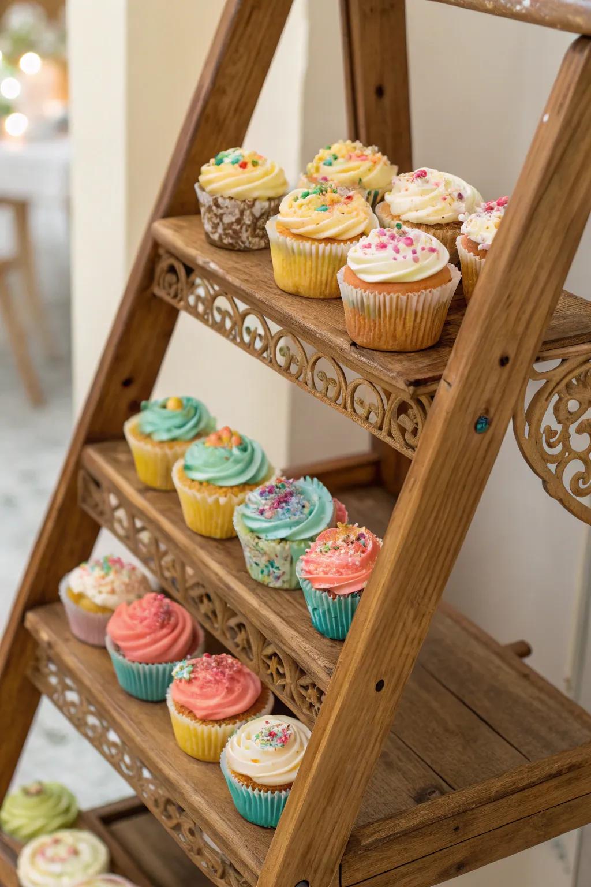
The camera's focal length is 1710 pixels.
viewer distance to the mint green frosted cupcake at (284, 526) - 1.12 metres
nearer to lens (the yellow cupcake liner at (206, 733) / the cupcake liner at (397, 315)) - the cupcake liner
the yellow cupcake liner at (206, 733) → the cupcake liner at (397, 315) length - 0.35 metres
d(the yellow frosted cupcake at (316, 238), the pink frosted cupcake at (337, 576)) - 0.21 metres
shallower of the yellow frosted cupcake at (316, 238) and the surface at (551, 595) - the yellow frosted cupcake at (316, 238)
